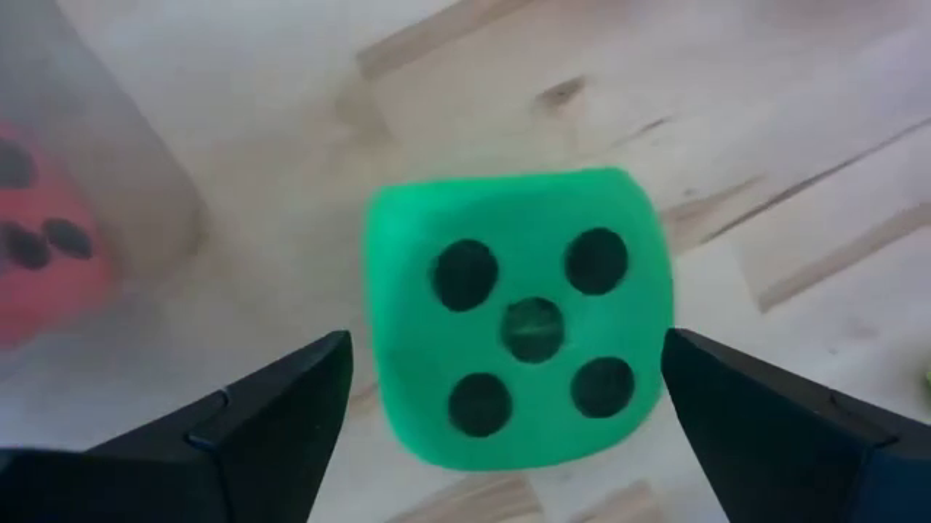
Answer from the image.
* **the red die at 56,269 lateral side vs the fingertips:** left
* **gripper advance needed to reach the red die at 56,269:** 35 millimetres
